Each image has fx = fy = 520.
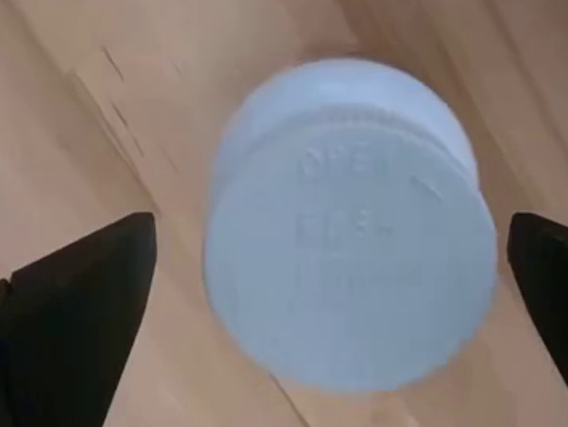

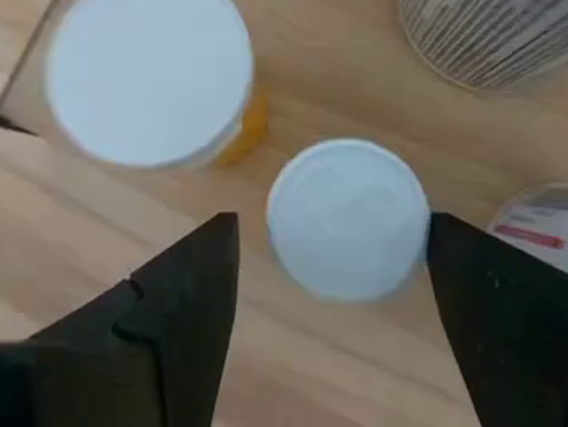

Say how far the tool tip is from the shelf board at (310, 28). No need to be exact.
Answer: 4 in.
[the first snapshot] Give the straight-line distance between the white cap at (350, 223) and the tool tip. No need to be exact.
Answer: 1 in.
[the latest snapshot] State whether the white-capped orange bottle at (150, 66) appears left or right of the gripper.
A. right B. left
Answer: B
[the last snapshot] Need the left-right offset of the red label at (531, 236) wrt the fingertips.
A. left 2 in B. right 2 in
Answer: B
